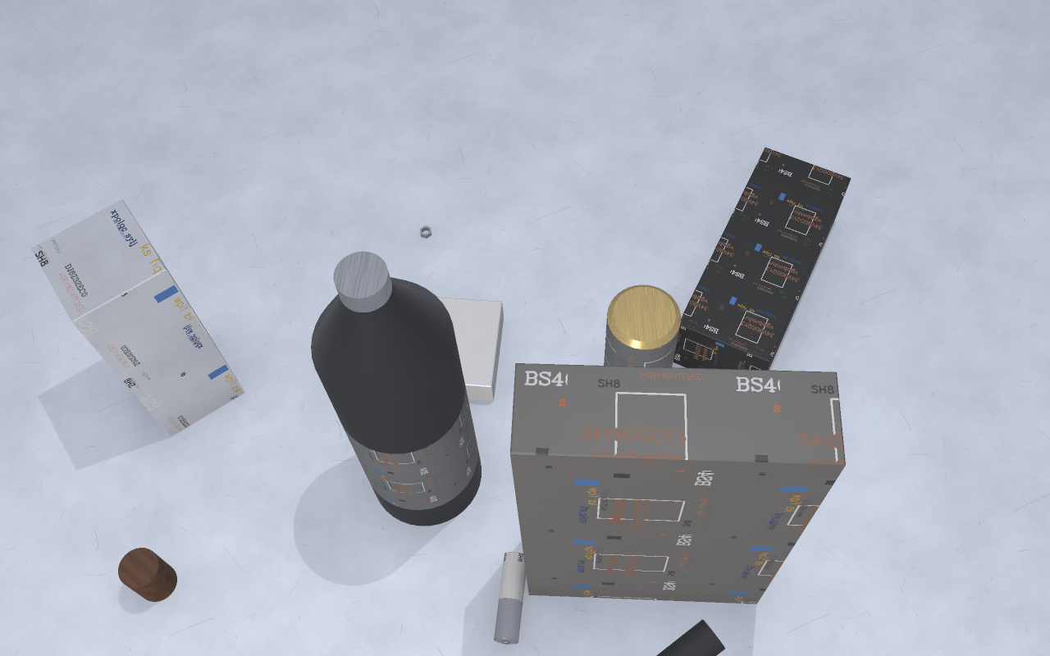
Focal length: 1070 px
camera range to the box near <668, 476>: 0.572 meters
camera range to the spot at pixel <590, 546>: 0.693 meters
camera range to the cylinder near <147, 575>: 0.788 meters
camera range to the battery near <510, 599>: 0.794 meters
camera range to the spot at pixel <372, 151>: 1.015 meters
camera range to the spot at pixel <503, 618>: 0.788 meters
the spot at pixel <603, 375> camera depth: 0.572 meters
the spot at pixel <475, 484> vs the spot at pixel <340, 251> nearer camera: the spot at pixel <475, 484>
